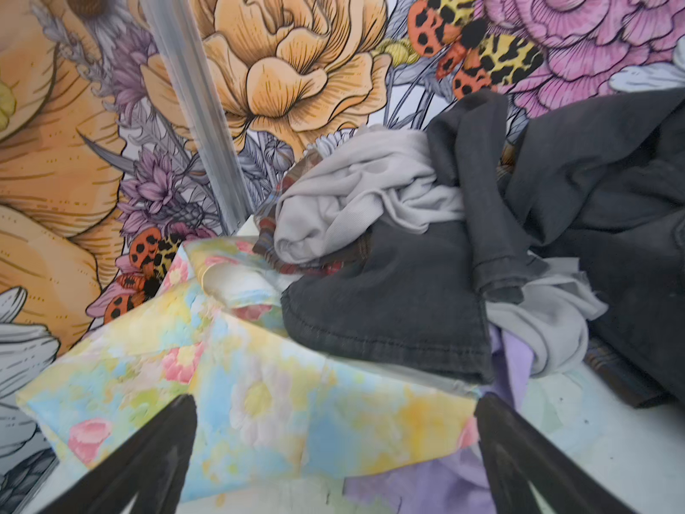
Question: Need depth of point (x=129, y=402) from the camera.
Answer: 9.6 inches

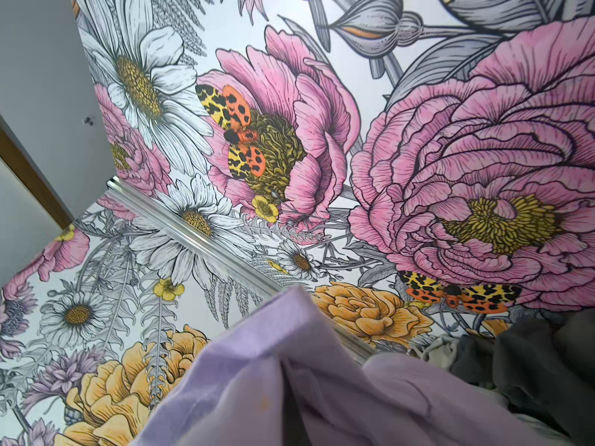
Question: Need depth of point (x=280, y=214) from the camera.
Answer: 18.8 inches

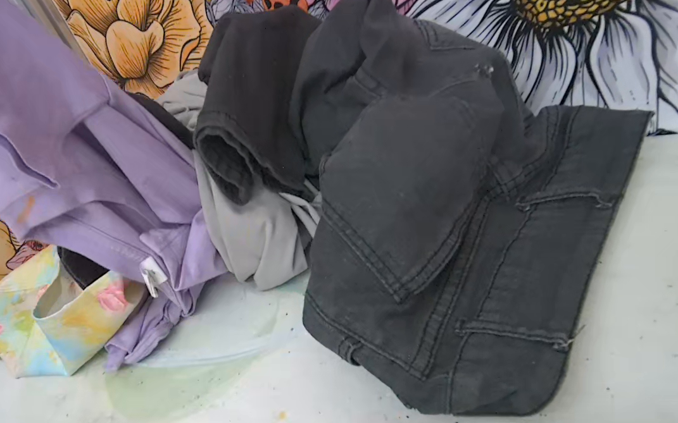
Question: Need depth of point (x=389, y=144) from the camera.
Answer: 11.8 inches

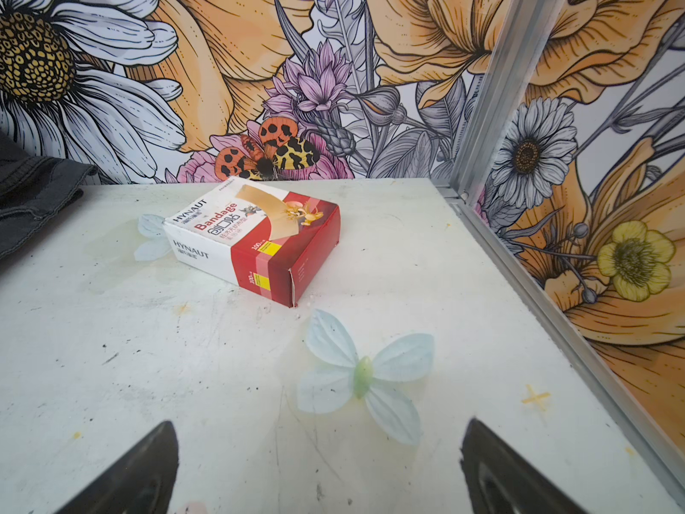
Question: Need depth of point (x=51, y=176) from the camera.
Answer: 12.8 inches

